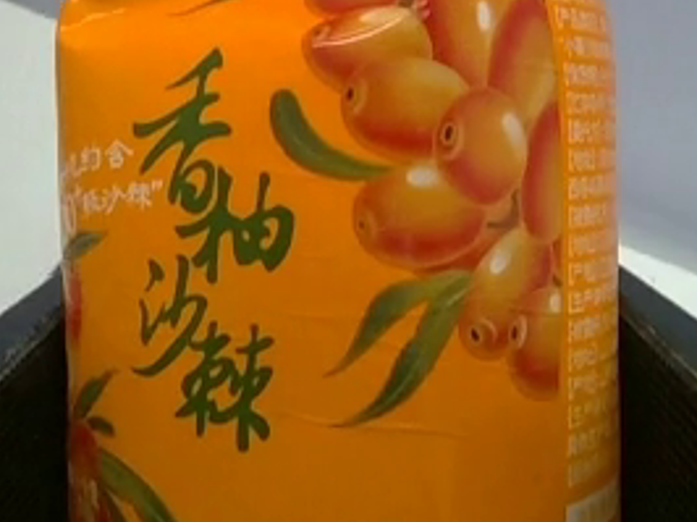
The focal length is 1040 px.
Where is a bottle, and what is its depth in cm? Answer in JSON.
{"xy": [334, 184], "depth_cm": 8.9}
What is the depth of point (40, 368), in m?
0.098
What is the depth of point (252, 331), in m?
0.087
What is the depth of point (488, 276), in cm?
9.0
